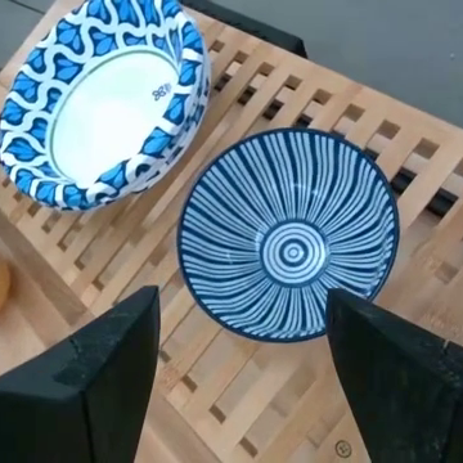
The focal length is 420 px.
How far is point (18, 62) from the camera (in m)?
0.755
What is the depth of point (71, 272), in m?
0.345
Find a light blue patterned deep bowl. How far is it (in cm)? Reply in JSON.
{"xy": [288, 224], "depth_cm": 27.4}
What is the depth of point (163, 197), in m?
0.331
